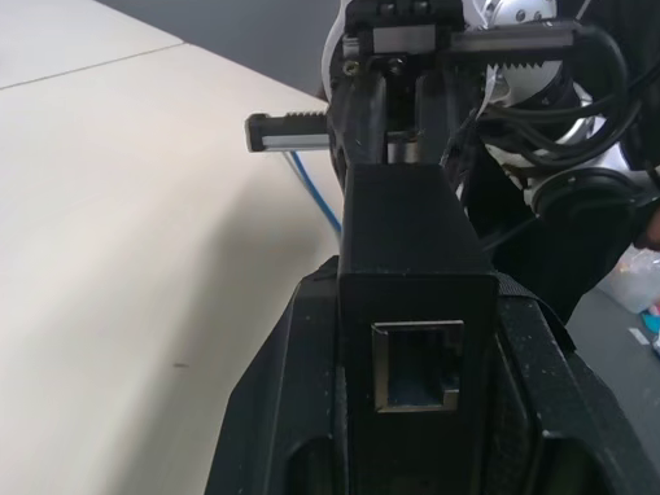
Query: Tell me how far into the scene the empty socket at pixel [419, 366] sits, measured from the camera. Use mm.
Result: 67 mm
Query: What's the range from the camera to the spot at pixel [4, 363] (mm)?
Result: 196 mm
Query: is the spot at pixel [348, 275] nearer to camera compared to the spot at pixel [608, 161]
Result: Yes
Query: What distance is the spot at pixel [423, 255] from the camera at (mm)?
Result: 68 mm
